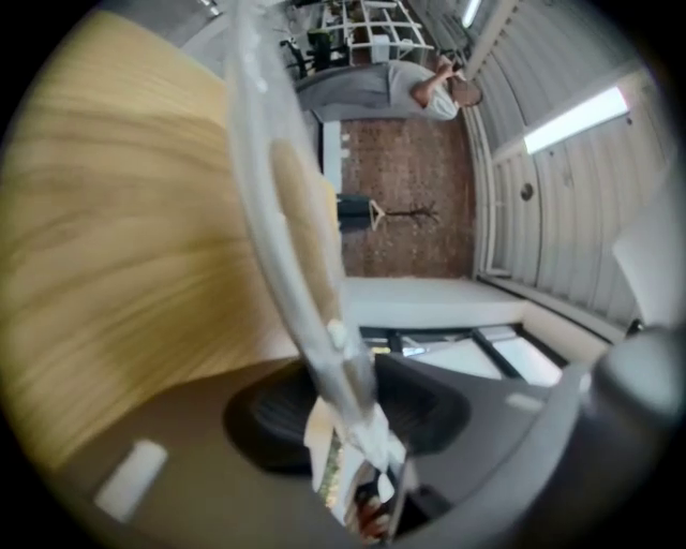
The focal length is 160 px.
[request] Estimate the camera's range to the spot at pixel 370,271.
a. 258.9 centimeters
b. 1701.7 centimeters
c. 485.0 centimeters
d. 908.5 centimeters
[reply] a.
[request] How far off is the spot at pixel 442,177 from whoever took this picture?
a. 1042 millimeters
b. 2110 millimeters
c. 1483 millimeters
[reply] b.
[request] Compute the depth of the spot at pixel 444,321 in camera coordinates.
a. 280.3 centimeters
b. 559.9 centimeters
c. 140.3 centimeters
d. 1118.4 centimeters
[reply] c.
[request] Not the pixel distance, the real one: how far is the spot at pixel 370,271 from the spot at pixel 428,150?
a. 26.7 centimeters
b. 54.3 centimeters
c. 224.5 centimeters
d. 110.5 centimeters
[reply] c.
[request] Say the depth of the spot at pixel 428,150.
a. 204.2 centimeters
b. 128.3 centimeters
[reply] a.
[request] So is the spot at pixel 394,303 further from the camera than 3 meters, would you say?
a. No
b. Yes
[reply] a.
